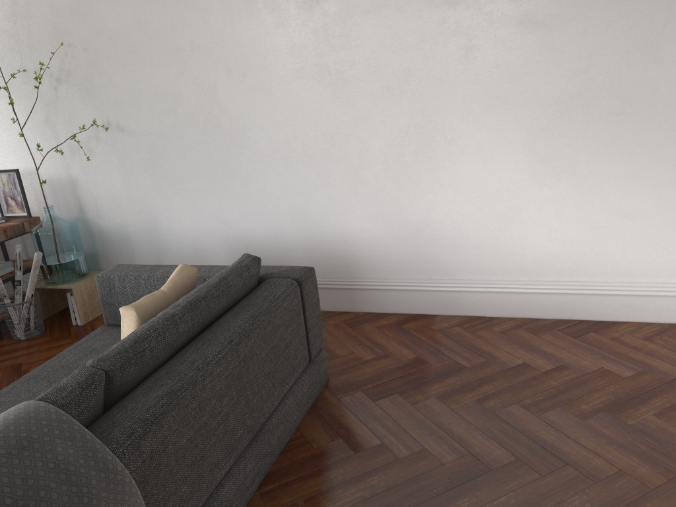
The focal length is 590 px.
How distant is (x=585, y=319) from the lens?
11.5 feet

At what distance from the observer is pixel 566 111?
318 cm

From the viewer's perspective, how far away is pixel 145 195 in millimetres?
4247

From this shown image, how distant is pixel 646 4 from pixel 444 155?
4.07 ft

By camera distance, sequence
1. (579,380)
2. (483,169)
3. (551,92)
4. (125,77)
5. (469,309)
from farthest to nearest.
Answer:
(125,77)
(469,309)
(483,169)
(551,92)
(579,380)

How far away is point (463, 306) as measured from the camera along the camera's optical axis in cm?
374

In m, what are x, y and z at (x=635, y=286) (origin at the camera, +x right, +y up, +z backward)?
(1.71, -0.11, -3.36)

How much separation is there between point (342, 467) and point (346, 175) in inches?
74.8

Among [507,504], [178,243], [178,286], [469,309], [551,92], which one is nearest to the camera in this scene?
[507,504]

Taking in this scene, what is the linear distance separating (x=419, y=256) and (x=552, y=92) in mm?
1226

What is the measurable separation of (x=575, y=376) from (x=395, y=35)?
2.09 m

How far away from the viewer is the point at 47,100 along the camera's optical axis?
13.9ft

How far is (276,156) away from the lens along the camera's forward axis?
3.82 m

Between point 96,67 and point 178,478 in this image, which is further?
point 96,67

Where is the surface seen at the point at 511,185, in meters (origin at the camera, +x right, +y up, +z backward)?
(1.01, 0.47, -3.41)

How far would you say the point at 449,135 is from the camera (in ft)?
11.2

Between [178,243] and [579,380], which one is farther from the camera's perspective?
[178,243]

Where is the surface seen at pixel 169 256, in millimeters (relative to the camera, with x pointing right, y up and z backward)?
(-1257, 73, -4361)

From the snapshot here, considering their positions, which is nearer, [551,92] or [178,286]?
[178,286]

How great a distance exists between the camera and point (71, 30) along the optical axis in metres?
3.99

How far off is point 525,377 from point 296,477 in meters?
1.28

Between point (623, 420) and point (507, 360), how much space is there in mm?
706

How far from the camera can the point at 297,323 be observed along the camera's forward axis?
276cm
